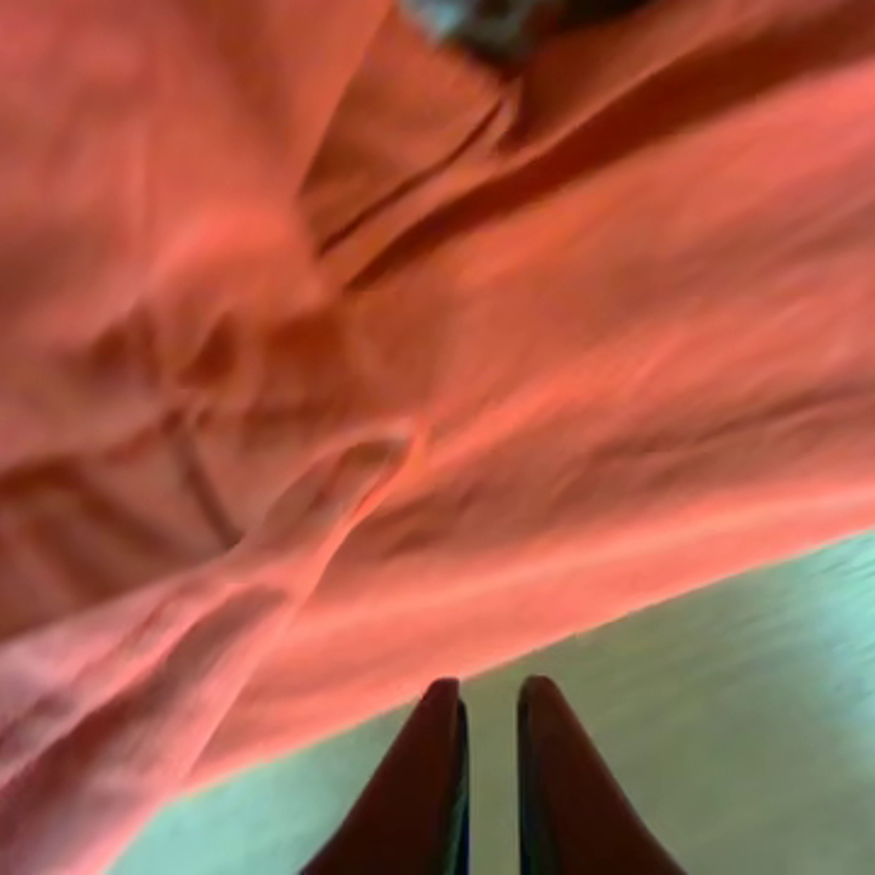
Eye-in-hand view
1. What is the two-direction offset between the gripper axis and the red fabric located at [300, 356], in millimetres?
Left 26 millimetres / up 36 millimetres.
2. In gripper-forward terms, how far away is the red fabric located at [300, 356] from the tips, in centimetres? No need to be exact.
3 centimetres.
